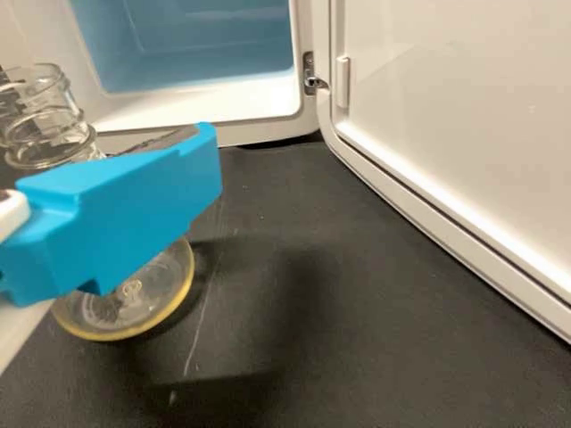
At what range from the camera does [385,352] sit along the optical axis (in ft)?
0.649

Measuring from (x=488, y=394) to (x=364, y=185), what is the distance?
167 millimetres

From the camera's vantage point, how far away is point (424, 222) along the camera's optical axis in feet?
0.806

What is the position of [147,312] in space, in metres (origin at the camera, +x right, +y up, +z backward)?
(-0.076, -0.056, -0.223)

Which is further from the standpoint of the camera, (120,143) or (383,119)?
(120,143)

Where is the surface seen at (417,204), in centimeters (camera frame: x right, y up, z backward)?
(8.5, 0.6, -24.5)

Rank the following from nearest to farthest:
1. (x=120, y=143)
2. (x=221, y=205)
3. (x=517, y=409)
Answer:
1. (x=517, y=409)
2. (x=221, y=205)
3. (x=120, y=143)

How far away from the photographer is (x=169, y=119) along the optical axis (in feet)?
1.202

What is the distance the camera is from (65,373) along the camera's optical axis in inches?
8.28

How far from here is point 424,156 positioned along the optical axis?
23.1cm

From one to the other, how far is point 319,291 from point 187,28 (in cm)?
42.1

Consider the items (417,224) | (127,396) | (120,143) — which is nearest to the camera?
(127,396)

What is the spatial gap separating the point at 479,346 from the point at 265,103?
269mm

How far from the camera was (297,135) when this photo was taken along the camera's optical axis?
360 mm

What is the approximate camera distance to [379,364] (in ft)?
0.636

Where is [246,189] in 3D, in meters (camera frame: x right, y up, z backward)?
(-0.029, 0.021, -0.317)

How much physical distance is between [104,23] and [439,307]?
1.444 ft

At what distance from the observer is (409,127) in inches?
9.22

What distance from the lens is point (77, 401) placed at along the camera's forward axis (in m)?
0.197

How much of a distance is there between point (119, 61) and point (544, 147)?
44.7 cm

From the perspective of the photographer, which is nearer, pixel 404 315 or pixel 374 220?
pixel 404 315

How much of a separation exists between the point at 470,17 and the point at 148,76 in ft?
1.234

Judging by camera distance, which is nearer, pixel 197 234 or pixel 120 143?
pixel 197 234
